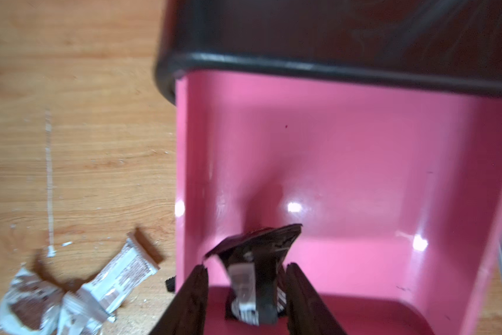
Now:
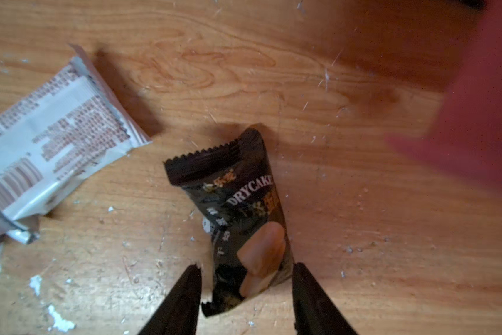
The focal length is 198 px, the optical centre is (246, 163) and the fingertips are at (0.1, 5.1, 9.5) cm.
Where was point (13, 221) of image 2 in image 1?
[109, 313]
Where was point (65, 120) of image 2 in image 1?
[126, 268]
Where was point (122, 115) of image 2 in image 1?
[147, 261]
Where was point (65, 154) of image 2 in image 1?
[127, 282]
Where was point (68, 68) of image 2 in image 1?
[126, 244]
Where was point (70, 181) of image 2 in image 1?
[129, 292]
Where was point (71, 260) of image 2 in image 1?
[129, 327]
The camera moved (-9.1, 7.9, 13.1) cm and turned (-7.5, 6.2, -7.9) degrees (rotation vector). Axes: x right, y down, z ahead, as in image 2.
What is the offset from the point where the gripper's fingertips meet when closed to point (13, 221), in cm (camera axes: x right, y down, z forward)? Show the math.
Match in image 1: (109, 313)
Lens distortion: small
Without the rotation = (109, 313) rotated by (7.5, -6.2, 7.9) degrees = (70, 266)
Disparity in x = 70 − 13 = 57 px
Pixels from centre = 70 − 246 = -176 px
Depth = (focal length × move right − pixels from centre × move ahead) / disparity = (198 × (-9.1) − (-176) × 13.1) / 57 = (-1801.8 − (-2305.6)) / 57 = 503.8 / 57 = 8.8 cm
Right of the camera = (x − centre x) × depth / focal length = (13 − 246) × 8.8 / 198 = -10.4 cm
Down from the camera = (y − centre y) × depth / focal length = (221 − 163) × 8.8 / 198 = 2.6 cm
Offset = (right, down, depth) − fingertips = (-10.4, 2.6, 8.8) − (0.1, 5.1, 9.5) = (-10.5, -2.5, -0.7) cm
If I closed now, would that point be between the fingertips? no
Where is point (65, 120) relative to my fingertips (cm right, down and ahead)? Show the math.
Match in image 1: (126, 268)
Lens distortion: small, but non-square pixels can throw off triangulation
Depth by eye ≈ 9.1 cm
Right of the camera ≈ -8.4 cm
Down from the camera ≈ -1.8 cm
Offset = (right, down, depth) − fingertips = (-8.4, -1.8, 9.1) − (0.1, 5.1, 9.5) = (-8.5, -6.9, -0.4) cm
If I closed now, would that point be between the fingertips? no
